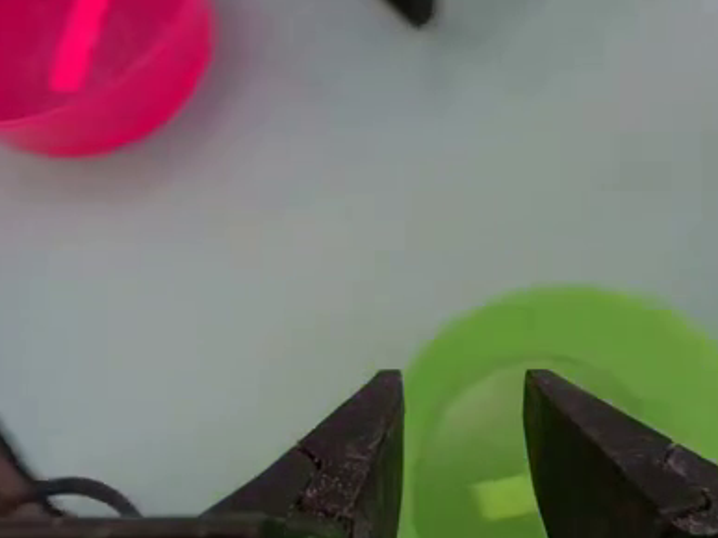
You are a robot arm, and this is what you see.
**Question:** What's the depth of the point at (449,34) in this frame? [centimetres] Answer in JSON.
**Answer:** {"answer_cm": 25}

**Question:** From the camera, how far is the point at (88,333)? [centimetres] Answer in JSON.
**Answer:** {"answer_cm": 23}

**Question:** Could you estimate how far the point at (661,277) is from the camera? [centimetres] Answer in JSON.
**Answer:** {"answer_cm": 22}

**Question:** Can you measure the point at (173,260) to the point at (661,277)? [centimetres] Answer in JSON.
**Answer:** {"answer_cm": 19}

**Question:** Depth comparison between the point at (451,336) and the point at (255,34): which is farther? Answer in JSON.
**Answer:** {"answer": "point at (255,34)"}

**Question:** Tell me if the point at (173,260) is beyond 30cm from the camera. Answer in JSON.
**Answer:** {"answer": false}

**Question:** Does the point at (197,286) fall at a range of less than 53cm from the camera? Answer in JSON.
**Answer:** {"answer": true}

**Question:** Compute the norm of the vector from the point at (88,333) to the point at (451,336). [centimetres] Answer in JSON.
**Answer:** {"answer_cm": 14}

